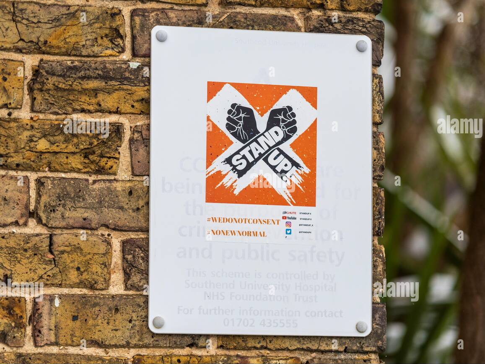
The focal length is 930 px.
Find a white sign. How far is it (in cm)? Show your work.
Pixel: (260, 183)
Edges: (253, 30), (264, 334)
Span in pixels = sqrt((264 - 253)**2 + (334 - 30)**2) = 304 px
Actual span ~ 40.5 cm
Depth = focal length * actual span / span in pixels = 930 * 40.5 / 304 = 123.9 cm
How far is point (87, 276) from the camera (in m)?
1.23
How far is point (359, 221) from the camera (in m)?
1.26
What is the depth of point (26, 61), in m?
1.24
